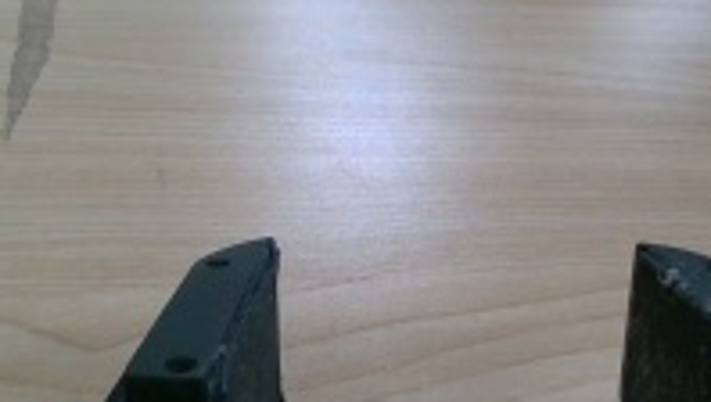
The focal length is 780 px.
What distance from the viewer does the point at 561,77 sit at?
0.25 metres

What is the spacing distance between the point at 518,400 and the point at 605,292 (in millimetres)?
41

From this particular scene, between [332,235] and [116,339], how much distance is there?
2.11 inches

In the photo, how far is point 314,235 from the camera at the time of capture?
0.579ft

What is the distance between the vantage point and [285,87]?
0.22m

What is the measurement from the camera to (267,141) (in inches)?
7.90

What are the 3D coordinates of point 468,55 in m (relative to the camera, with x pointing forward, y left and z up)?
(0.250, -0.036, 0.045)

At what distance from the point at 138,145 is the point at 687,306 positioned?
0.14 m

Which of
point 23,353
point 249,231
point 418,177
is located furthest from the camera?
point 418,177

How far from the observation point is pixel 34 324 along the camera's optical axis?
146 millimetres

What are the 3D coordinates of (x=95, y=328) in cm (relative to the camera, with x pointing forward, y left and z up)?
(14.8, 4.9, -2.4)

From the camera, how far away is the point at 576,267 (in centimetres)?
18.0

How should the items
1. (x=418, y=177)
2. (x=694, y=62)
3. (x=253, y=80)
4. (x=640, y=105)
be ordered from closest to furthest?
(x=418, y=177)
(x=253, y=80)
(x=640, y=105)
(x=694, y=62)

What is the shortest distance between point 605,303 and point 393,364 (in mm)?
54

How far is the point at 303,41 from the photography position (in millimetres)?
242

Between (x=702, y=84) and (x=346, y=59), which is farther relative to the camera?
(x=702, y=84)

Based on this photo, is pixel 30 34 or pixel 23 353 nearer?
pixel 23 353

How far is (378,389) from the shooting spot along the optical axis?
0.478ft

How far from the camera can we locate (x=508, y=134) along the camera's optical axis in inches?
8.63

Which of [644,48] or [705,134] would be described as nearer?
[705,134]

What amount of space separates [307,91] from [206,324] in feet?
0.48

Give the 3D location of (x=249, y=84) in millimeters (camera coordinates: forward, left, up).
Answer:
(220, 29, 31)

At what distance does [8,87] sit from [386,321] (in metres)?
0.12
